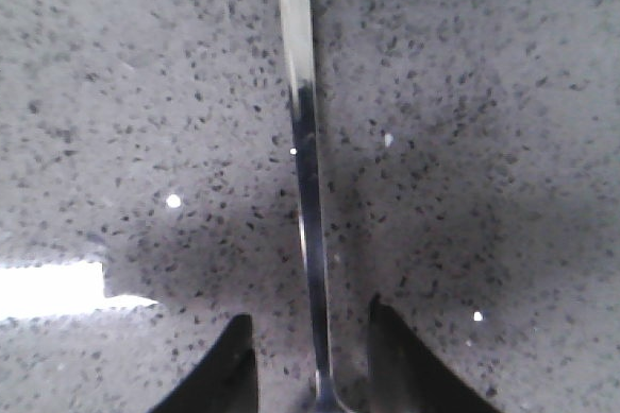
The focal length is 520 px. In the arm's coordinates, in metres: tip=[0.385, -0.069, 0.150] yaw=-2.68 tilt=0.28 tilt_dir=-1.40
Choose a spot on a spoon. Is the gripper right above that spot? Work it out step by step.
Spoon: at (310, 230)
Where the gripper would land: (305, 303)
Offset right in the picture ≈ 0.002 m
Offset up in the picture ≈ 0.021 m
Picture right, in the arm's axes = (cos(yaw), sin(yaw)) = (cos(-2.68), sin(-2.68)) = (-0.895, -0.445)
Picture up, in the arm's axes = (-sin(yaw), cos(yaw)) = (0.445, -0.895)
Move = offset right × picture right + offset up × picture up = 0.002 × (-0.895, -0.445) + 0.021 × (0.445, -0.895) = (0.008, -0.020) m
Goal = tip + move = (0.385, -0.069) + (0.008, -0.020) = (0.393, -0.089) m
Length of the move = √(0.008² + (-0.020)²) = 0.022 m
Lined up (within 0.02 m)? 0.022 ≥ 0.02, so no
